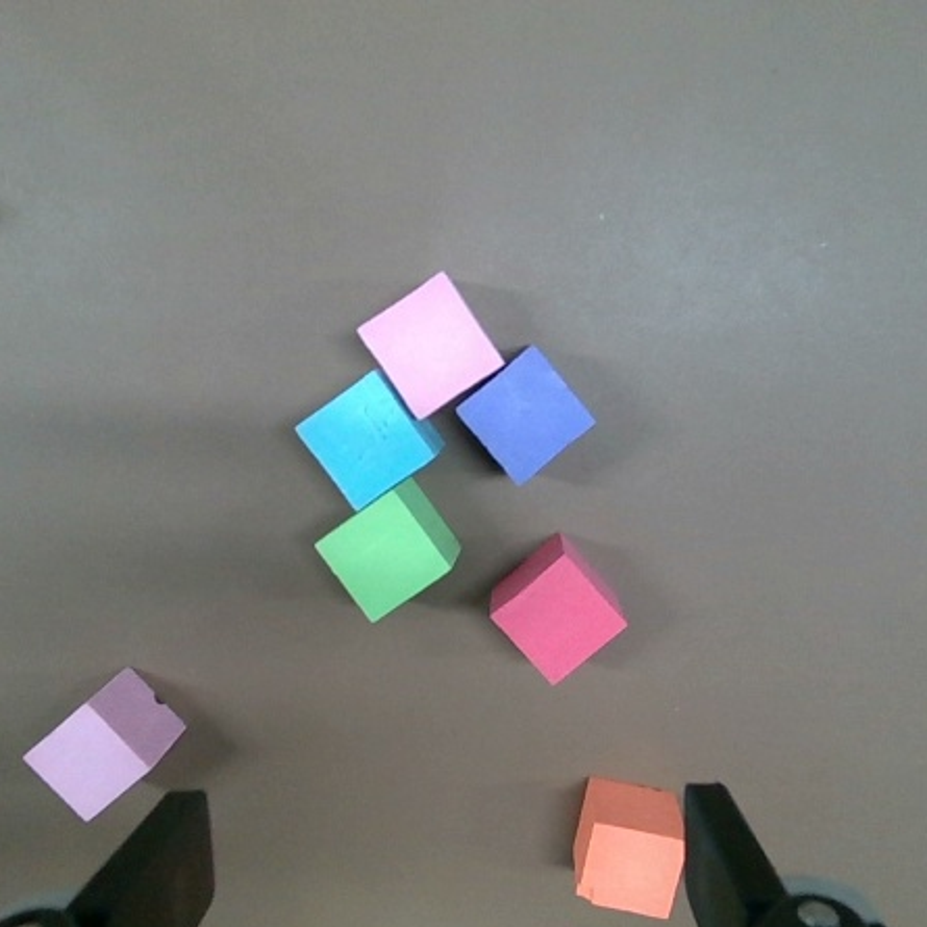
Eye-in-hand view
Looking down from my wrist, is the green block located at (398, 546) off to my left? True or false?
True
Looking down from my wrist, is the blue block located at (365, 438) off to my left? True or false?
True
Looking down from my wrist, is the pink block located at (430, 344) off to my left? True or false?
True
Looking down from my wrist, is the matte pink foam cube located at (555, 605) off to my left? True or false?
False
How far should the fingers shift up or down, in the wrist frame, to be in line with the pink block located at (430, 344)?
Up 4.5 inches
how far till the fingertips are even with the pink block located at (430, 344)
Around 12.1 inches
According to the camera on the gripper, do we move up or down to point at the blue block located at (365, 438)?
Up
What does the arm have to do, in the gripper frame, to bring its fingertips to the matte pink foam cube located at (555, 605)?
Right 1.8 inches, then down 1.5 inches, then forward 12.5 inches
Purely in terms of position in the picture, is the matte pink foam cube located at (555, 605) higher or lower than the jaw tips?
Higher
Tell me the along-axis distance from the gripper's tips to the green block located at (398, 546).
Around 12.5 inches
